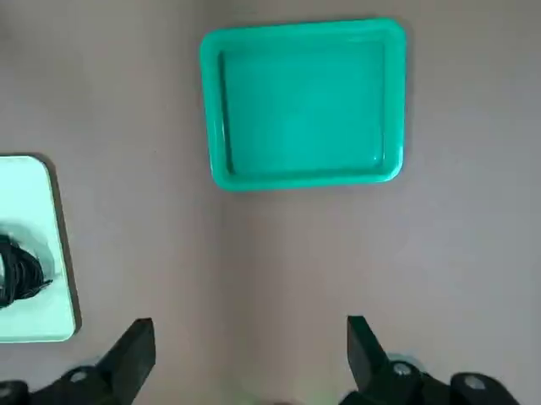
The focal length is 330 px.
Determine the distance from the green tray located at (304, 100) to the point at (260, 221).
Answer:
About 23.2 cm
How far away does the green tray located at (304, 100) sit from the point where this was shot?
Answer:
About 56.9 cm
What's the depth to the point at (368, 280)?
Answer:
About 64.1 cm
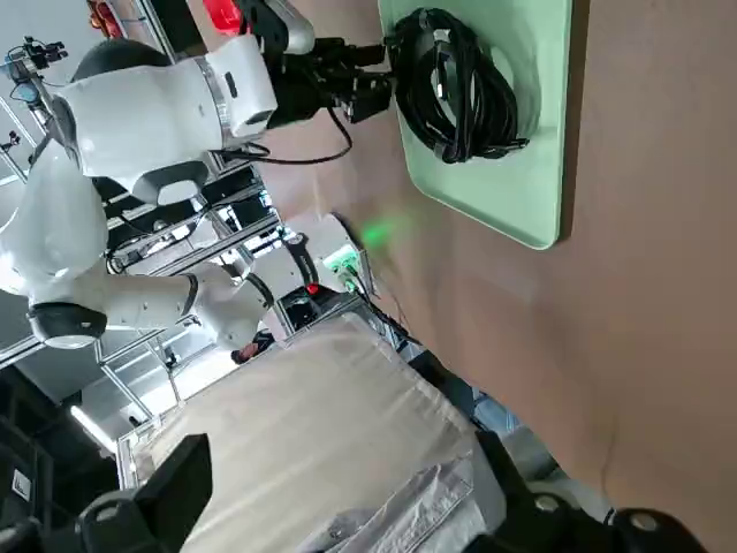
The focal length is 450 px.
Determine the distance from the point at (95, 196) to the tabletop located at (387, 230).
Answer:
About 50.7 cm
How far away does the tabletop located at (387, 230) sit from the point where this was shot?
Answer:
About 88.6 cm
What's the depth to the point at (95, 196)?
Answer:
About 54.1 cm
